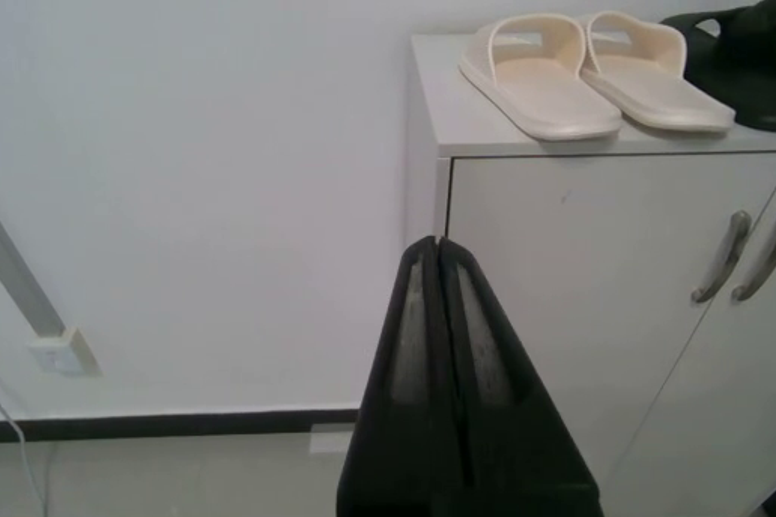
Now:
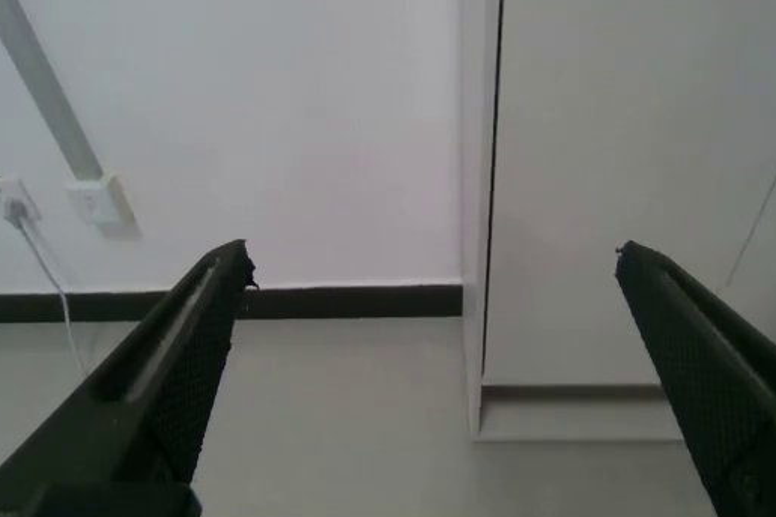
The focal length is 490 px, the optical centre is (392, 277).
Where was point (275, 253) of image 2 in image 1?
[232, 386]
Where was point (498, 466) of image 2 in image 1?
out of view
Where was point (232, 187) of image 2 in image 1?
[193, 341]
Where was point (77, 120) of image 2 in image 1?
[41, 292]
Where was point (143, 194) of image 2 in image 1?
[105, 346]
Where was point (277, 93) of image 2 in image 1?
[239, 278]
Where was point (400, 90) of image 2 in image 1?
[350, 279]
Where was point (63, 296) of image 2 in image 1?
[13, 423]
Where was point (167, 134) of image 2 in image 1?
[132, 304]
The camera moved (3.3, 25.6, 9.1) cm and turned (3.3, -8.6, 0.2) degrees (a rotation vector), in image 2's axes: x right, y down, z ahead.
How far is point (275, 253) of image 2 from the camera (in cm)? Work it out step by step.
Same point in image 1: (232, 386)
Lens distortion: small
With the camera's turn undone = (232, 386) rotated by (-3.3, 8.6, -0.2) degrees = (309, 412)
Shift in y = 412 - 253 = 159 px
Pixels from centre = 412 - 277 = 135 px
Depth = (focal length * move down - pixels from centre * move ahead) / shift = (490 * 25.6 - 135 * 9.1) / 159 = (12544 - 1228.5) / 159 = 11315.5 / 159 = 71.2 cm
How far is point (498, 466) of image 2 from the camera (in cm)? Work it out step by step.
Same point in image 1: out of view, so can't triangulate
Estimated depth ≈ 57.7 cm
